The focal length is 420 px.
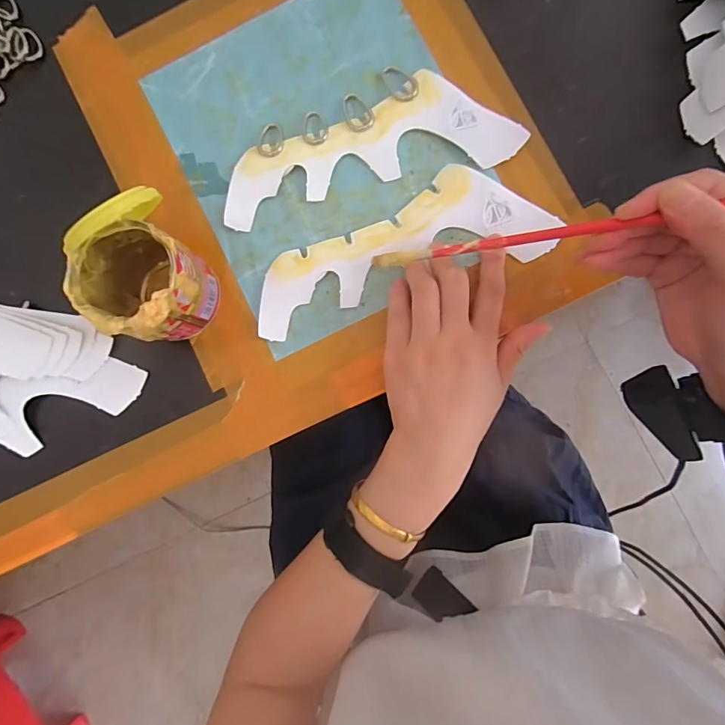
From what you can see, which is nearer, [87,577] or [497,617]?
[497,617]

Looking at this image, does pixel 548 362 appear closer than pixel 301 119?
No

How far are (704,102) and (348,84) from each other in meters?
0.25

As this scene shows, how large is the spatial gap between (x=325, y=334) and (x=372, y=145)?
0.14m

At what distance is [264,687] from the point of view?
0.30m

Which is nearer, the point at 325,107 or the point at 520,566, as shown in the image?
the point at 325,107

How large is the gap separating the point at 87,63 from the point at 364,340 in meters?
0.31

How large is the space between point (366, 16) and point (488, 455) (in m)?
0.42

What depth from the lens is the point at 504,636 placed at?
0.956ft

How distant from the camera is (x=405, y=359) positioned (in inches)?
10.75

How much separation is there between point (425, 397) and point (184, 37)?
0.34m

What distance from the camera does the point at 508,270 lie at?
29.8cm

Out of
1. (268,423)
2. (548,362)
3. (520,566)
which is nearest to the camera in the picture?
(268,423)

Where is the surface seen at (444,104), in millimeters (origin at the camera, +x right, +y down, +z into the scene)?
(60, -191, 302)

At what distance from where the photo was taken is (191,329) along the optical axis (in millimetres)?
290

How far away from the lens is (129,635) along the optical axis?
1.00m

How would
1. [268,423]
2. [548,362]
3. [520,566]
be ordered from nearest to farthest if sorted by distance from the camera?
[268,423], [520,566], [548,362]

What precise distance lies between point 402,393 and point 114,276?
21.1 cm

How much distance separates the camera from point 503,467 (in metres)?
0.46

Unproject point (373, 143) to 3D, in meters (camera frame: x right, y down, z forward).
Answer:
(0.008, -0.163, 0.304)

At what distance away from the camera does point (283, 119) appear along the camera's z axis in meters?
0.31

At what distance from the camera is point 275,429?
0.981 feet

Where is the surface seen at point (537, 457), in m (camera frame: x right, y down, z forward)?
(0.189, 0.101, 0.466)
